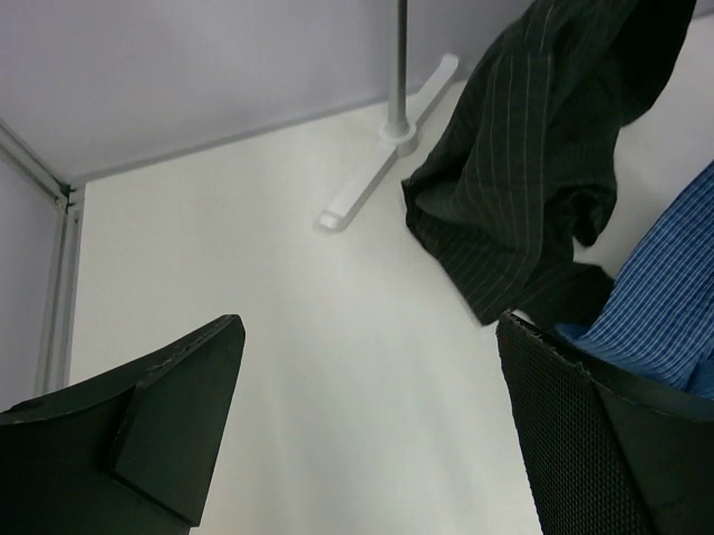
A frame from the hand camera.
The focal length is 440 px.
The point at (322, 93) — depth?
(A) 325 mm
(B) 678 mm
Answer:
(B)
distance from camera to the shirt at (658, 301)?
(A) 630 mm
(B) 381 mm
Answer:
(B)
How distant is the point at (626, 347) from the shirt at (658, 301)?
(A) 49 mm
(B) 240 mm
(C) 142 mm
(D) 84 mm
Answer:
(A)
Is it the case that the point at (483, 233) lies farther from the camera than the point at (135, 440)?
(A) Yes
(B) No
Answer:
(A)
